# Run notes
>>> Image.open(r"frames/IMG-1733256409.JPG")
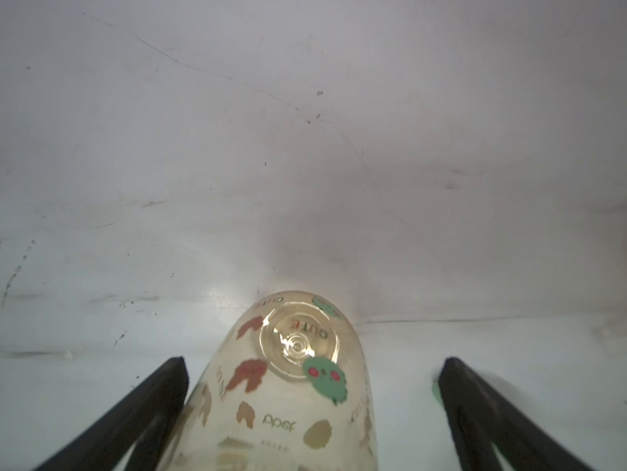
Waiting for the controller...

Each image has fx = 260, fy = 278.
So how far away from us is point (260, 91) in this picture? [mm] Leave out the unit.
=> 132
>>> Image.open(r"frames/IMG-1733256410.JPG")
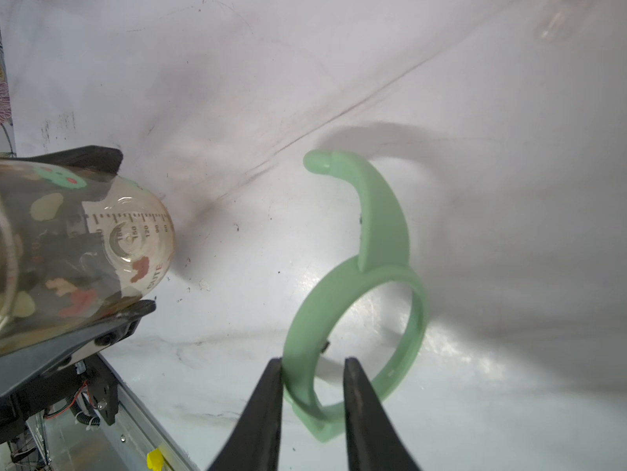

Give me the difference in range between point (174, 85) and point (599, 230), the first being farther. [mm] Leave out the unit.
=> 100
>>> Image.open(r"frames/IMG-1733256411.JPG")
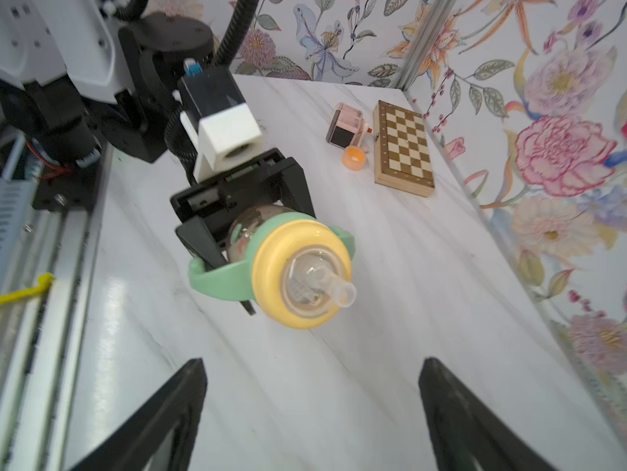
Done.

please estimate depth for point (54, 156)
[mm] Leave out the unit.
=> 355
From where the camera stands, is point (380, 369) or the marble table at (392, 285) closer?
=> point (380, 369)
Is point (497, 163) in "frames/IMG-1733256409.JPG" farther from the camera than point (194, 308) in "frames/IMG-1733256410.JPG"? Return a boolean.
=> False
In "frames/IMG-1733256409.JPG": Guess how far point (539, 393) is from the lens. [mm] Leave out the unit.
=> 149
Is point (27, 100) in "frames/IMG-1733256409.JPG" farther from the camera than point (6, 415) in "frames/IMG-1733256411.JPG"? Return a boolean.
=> False
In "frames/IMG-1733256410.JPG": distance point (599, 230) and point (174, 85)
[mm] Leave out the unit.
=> 238
